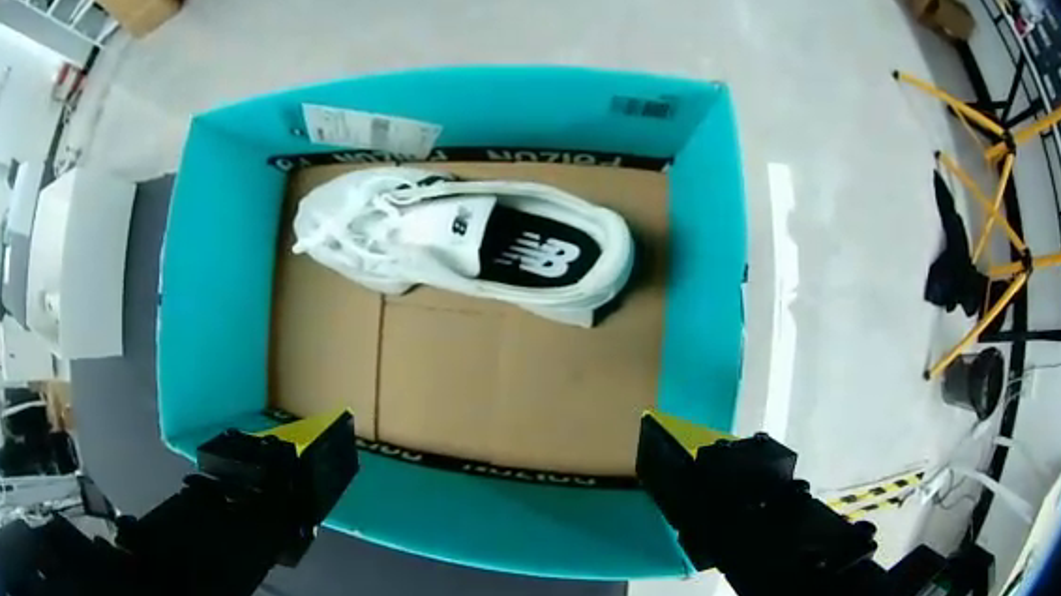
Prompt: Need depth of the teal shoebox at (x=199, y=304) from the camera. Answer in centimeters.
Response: About 27.6 cm

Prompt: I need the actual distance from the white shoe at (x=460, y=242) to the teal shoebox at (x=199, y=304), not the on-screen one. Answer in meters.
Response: About 0.245 m

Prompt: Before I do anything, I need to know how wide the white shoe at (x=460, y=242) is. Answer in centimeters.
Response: About 7.5 cm

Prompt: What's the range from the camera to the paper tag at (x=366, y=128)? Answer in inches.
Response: About 11.2 in

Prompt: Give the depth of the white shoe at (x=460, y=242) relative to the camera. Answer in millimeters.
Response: About 247 mm

